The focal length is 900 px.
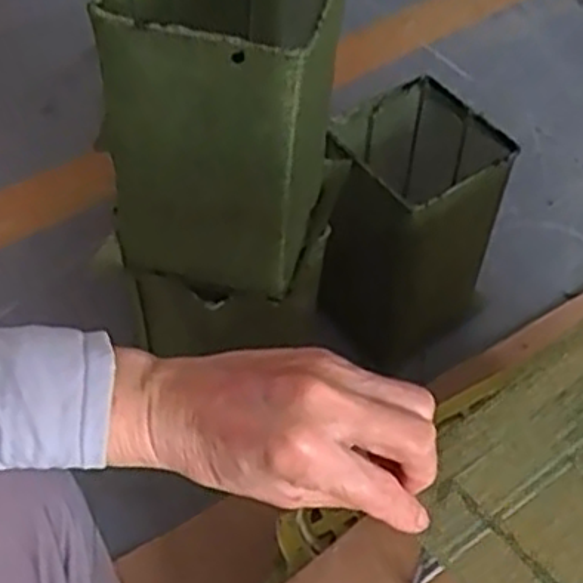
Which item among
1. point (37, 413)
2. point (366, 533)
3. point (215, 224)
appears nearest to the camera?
point (37, 413)

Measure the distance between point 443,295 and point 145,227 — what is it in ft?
1.254

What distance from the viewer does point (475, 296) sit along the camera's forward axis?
1.024 m

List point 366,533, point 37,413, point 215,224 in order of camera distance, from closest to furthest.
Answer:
point 37,413
point 366,533
point 215,224

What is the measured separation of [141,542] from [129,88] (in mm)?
471

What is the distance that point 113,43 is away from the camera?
1.906ft

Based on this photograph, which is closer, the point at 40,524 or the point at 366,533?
the point at 40,524

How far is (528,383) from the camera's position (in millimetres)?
412

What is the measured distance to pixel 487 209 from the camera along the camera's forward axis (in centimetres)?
89.7

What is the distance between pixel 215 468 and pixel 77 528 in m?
0.096

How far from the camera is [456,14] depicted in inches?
55.21

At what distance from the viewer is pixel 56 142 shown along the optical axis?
4.378 feet

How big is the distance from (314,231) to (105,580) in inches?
15.27

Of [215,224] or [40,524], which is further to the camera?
[215,224]

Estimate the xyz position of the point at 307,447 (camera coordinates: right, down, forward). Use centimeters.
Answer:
(0.6, 6.0, 33.9)

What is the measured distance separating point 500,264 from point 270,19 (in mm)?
525

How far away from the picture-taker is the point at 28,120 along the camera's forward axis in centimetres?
128.5

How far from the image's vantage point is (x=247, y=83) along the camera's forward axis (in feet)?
1.878

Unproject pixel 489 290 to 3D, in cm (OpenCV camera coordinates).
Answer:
(24.2, 0.0, 110.1)

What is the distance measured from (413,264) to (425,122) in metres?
0.163

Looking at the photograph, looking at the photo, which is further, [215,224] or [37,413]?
[215,224]

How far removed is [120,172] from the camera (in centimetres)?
69.0

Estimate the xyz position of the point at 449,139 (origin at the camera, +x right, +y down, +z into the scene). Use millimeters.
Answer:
(164, -157, 944)
